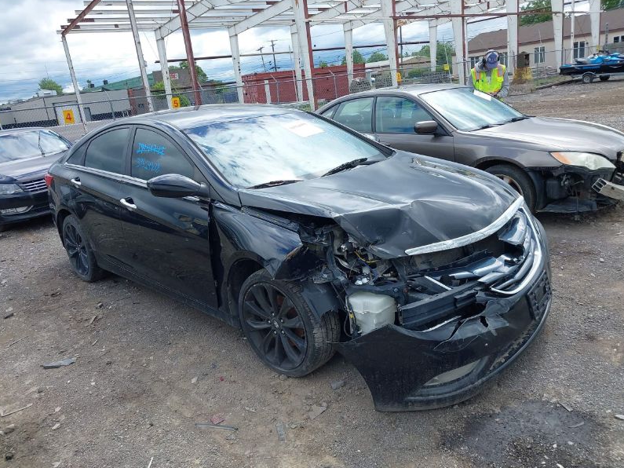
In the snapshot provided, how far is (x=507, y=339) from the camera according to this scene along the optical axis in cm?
270

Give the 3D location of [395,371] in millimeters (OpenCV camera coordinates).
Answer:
(434, 708, 2618)

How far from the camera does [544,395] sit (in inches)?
111

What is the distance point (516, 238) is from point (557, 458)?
1244 millimetres

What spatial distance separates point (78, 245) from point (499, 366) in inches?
174

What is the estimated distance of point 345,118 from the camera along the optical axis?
7.06 m

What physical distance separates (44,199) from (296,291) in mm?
6359

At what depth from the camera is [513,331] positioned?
2.72 meters

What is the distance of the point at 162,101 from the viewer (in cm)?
2598

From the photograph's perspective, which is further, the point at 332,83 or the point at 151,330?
the point at 332,83

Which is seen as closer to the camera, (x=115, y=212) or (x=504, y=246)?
(x=504, y=246)

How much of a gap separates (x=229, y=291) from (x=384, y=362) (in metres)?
1.29

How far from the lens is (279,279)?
2.89 metres

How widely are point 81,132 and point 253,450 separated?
18506mm

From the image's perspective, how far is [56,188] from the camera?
5.36 meters

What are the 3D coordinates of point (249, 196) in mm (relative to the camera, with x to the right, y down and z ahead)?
(-394, -237, 3236)

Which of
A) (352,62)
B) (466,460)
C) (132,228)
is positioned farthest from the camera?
(352,62)

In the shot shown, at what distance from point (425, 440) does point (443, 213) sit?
1238 mm

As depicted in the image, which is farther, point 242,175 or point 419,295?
point 242,175

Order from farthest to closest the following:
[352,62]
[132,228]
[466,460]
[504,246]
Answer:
[352,62] → [132,228] → [504,246] → [466,460]

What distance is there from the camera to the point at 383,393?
269 centimetres

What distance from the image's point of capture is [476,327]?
2.60 metres

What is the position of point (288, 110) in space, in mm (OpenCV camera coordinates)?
(-214, -1122, 4631)
